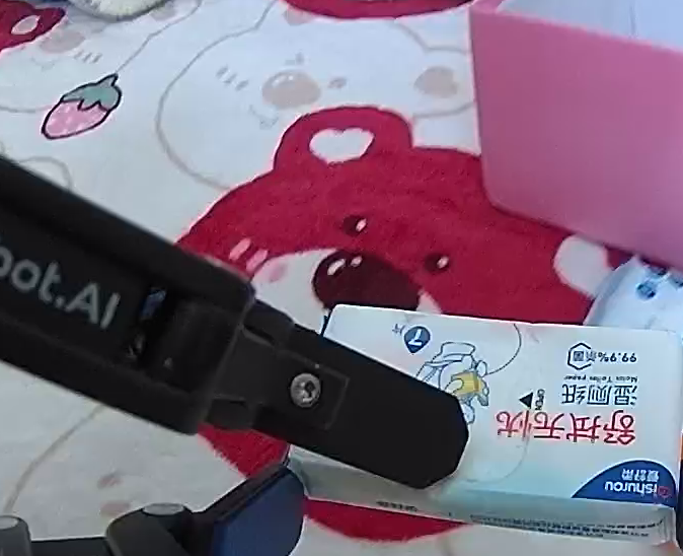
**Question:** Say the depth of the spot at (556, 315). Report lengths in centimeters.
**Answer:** approximately 31.7 centimeters

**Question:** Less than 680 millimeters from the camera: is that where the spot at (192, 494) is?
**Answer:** yes

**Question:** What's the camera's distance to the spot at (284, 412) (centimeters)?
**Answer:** approximately 10.8 centimeters

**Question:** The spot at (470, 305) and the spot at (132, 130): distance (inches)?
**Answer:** approximately 11.2 inches

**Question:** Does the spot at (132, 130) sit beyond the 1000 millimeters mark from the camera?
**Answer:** no

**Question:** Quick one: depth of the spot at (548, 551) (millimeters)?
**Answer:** approximately 242 millimeters

